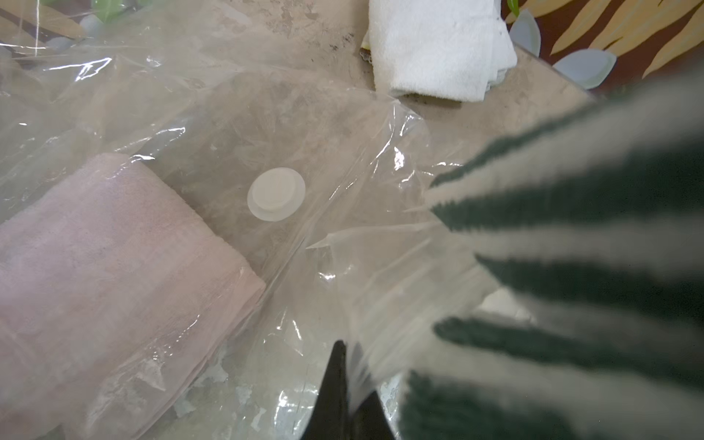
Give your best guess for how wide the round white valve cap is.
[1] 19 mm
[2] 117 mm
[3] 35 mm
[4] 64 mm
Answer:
[4] 64 mm
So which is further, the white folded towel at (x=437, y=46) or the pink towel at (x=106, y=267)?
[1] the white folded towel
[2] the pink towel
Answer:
[1] the white folded towel
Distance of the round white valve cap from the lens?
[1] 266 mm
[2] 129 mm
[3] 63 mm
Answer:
[1] 266 mm
